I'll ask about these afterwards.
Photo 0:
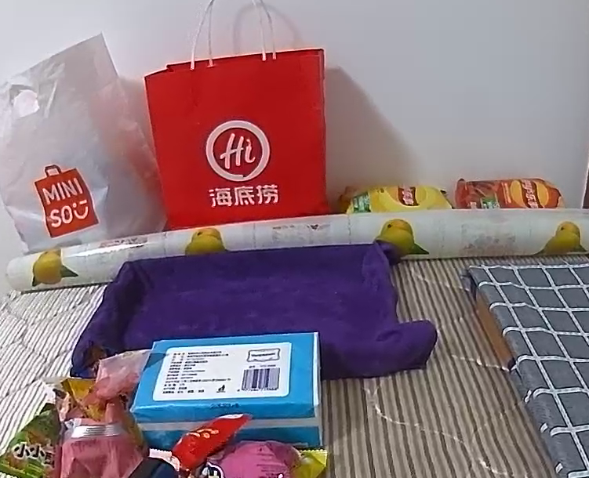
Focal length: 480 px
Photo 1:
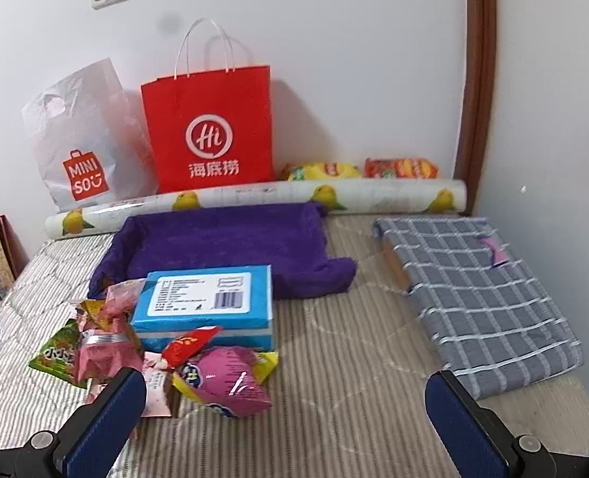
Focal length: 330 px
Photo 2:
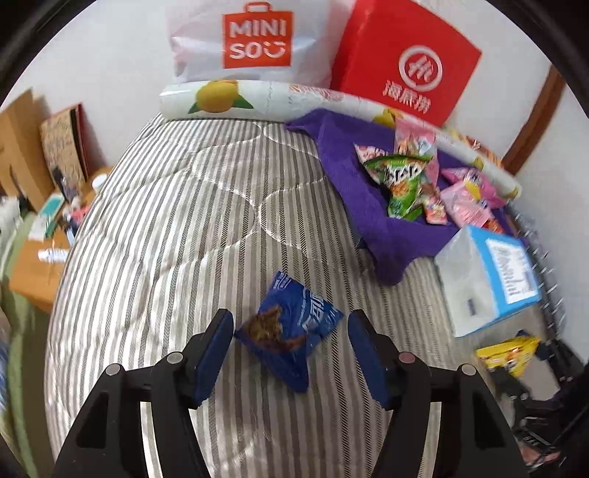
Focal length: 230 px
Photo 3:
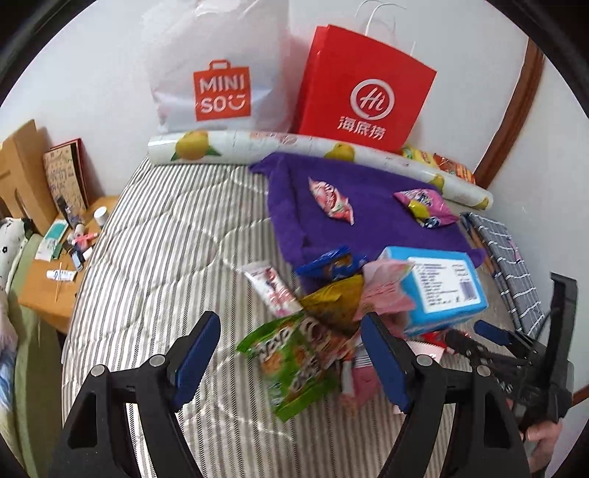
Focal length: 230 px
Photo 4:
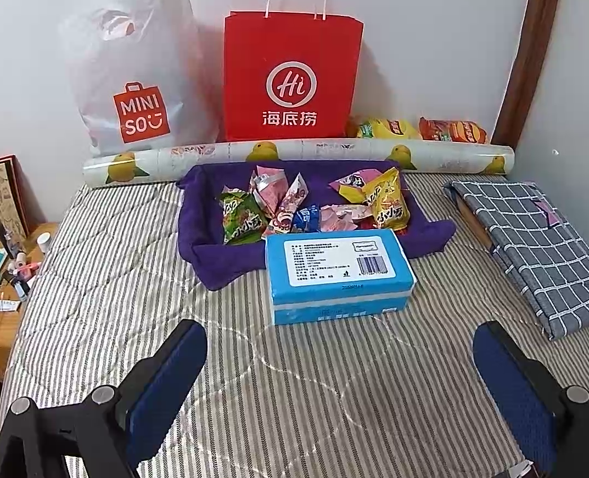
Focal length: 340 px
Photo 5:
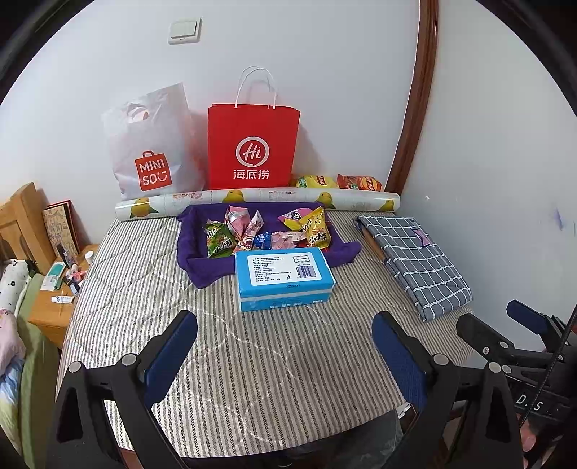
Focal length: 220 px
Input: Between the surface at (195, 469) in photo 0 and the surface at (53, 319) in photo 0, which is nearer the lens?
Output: surface at (195, 469) in photo 0
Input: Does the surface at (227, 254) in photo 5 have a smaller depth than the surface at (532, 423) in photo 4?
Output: No.
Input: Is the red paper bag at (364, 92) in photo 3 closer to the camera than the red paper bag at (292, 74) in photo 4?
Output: Yes.
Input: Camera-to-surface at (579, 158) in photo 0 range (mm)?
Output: 732
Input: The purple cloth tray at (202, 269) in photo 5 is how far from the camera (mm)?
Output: 375
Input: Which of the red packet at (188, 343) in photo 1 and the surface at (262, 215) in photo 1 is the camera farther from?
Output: surface at (262, 215) in photo 1
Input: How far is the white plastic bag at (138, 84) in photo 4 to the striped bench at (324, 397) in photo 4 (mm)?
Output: 507
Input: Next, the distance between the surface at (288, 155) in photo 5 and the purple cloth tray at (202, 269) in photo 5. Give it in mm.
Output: 367
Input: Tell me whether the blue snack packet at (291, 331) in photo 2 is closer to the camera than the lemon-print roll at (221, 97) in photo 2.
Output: Yes.
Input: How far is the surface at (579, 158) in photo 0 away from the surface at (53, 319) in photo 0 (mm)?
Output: 871
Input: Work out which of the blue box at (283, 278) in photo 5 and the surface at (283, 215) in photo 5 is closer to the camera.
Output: blue box at (283, 278) in photo 5
